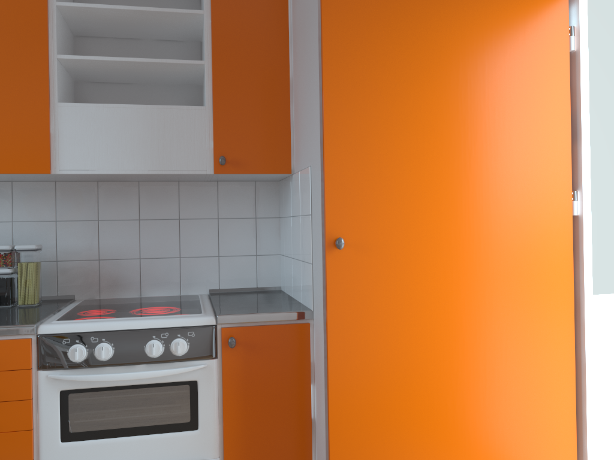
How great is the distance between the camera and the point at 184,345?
1898 mm

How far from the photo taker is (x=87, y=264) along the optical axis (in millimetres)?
2495

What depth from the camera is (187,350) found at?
6.28 feet

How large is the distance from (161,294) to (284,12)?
1.42 m

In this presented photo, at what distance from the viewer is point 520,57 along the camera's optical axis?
1842 millimetres

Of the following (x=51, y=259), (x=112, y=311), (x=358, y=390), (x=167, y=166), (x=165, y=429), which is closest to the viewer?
(x=358, y=390)

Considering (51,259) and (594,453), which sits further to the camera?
(51,259)

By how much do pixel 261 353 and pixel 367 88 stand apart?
3.36ft

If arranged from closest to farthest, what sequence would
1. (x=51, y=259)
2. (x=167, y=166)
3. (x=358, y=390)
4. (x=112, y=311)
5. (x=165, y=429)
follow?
(x=358, y=390), (x=165, y=429), (x=112, y=311), (x=167, y=166), (x=51, y=259)

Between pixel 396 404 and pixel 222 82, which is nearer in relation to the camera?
pixel 396 404

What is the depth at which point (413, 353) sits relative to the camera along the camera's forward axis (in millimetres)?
1798

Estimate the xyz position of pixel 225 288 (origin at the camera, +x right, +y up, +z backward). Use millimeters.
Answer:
(-322, -320, -2619)

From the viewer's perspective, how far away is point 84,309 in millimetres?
2138

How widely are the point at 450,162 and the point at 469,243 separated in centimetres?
28

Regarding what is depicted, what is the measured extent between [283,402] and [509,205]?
109cm

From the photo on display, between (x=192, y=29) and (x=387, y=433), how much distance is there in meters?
1.89

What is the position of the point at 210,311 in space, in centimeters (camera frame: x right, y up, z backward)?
(-31, -34, -207)

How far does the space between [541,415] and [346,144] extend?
116 centimetres

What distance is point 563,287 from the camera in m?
1.86

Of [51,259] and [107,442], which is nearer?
[107,442]

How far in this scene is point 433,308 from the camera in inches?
71.1

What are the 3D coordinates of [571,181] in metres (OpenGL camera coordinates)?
(0.98, 0.15, -1.86)

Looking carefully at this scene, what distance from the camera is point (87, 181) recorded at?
250cm
